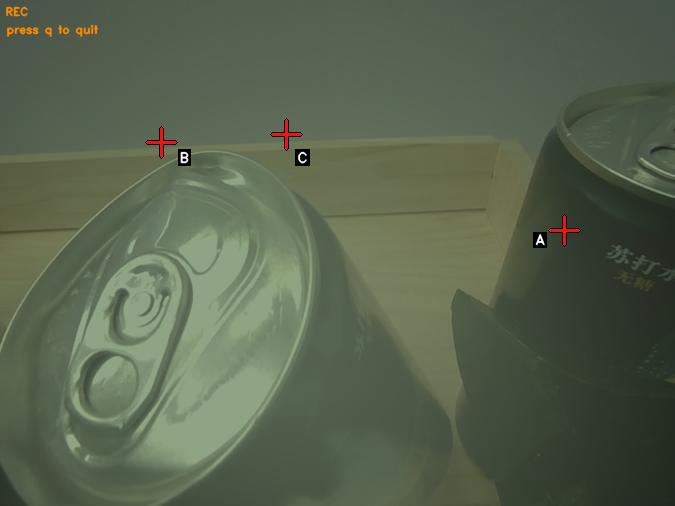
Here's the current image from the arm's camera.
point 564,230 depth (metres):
0.091
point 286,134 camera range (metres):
0.451
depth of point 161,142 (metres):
0.447
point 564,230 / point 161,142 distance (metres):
0.449
